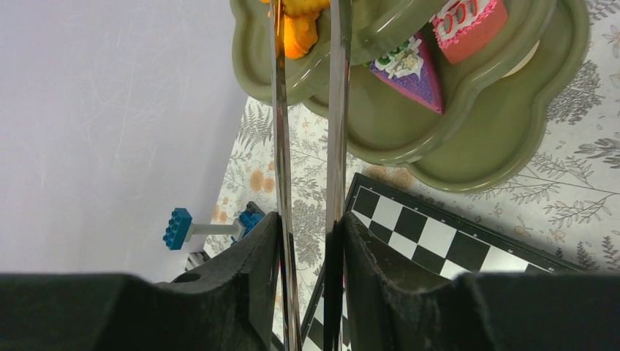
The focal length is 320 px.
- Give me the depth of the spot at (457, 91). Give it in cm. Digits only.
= 24.5
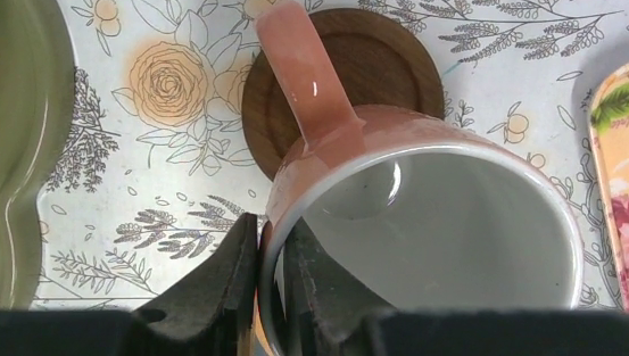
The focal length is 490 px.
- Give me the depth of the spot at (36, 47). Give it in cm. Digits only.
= 20.3
